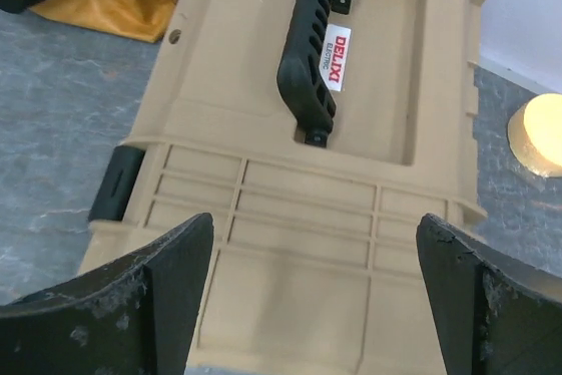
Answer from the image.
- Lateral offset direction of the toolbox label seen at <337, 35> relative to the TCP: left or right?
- Hmm, right.
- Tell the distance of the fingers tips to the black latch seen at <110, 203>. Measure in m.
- The black latch seen at <110, 203> is 0.150 metres away.
